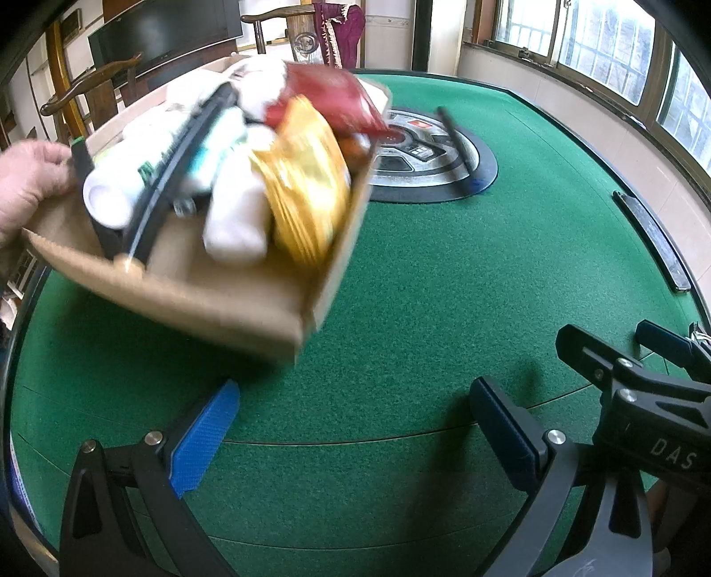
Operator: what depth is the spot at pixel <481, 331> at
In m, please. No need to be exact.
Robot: 0.13 m.
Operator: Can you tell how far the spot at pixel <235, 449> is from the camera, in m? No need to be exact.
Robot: 0.10 m.
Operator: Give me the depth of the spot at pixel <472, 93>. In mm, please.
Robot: 401 mm.
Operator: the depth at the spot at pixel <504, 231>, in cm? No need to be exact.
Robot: 17 cm.
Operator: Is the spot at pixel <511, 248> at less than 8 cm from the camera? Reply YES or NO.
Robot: NO.
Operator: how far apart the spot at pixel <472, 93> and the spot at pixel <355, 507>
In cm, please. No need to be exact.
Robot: 64 cm.
